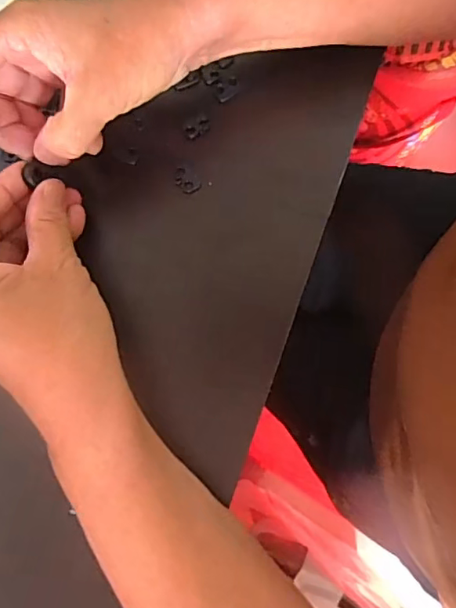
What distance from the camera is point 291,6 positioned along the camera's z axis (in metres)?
0.257

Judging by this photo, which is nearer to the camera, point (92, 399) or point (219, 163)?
point (92, 399)

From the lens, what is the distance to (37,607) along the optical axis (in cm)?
28.3

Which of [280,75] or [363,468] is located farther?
[363,468]

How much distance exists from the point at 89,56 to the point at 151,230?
115 mm

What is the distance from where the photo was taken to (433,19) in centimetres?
28.8

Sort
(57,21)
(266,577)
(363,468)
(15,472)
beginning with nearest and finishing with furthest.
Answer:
(57,21), (266,577), (15,472), (363,468)

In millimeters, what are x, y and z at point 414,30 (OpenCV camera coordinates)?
(113, -166, 296)

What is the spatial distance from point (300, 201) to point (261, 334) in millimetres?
81

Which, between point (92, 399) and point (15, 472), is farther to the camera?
point (15, 472)

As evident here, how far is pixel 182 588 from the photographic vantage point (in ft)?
0.754

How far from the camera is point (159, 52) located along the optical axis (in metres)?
0.238

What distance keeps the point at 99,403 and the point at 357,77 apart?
0.800 ft

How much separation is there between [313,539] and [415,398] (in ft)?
1.831

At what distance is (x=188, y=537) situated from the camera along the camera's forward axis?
9.42 inches

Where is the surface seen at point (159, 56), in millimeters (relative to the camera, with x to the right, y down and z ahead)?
(-33, -120, 239)

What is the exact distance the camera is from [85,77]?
0.776ft

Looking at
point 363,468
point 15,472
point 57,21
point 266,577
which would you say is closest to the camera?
point 57,21

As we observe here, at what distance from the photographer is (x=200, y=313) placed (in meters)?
0.325

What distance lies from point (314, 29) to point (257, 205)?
0.105m

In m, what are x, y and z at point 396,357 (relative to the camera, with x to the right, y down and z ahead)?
(0.126, 0.035, 0.406)

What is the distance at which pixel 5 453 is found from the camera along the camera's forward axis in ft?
1.006

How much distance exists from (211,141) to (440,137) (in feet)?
3.567
